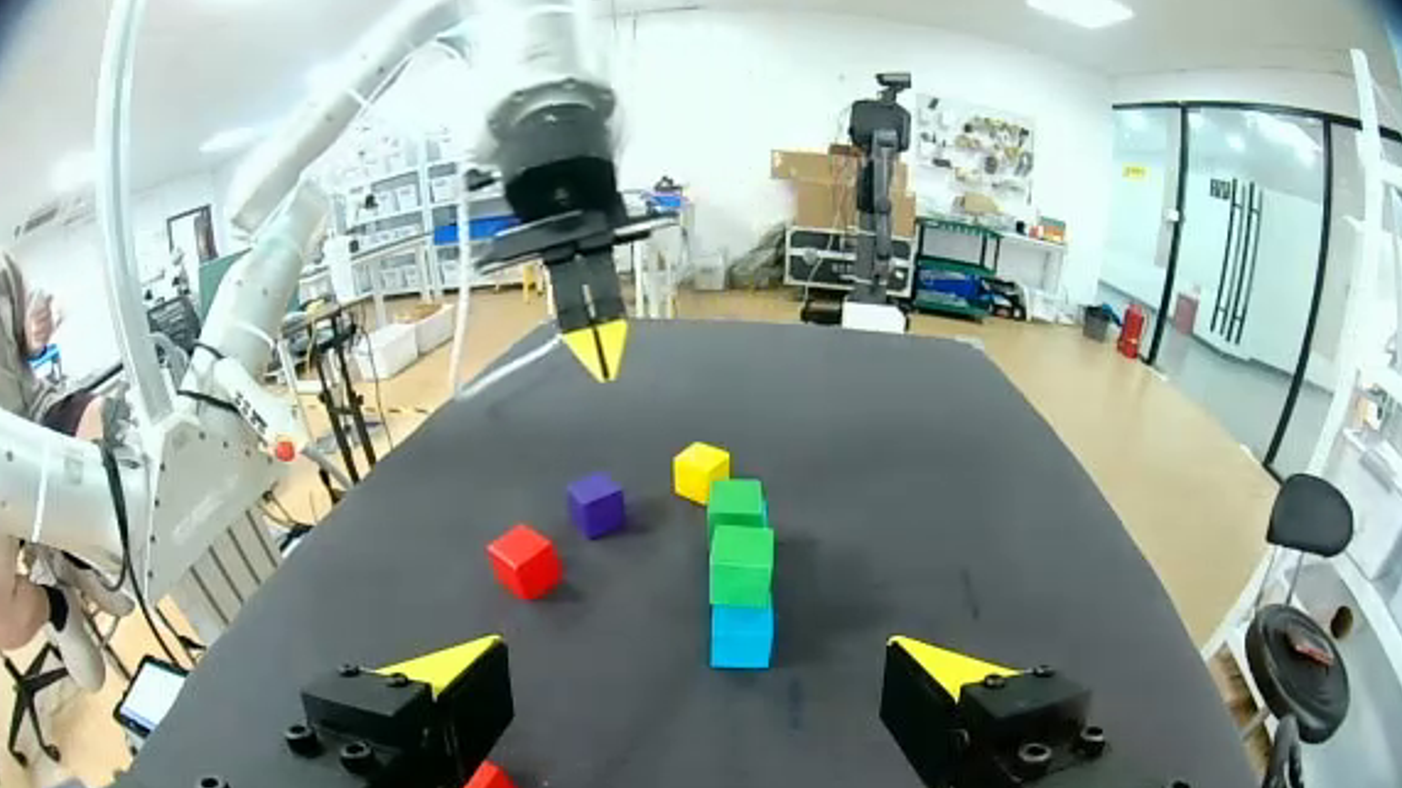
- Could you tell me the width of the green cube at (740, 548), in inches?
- Looks like 1 inch.
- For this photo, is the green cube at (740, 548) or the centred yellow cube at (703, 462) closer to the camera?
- Should be the green cube.
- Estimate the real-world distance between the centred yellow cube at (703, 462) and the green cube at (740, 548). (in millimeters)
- 133 millimeters or so.
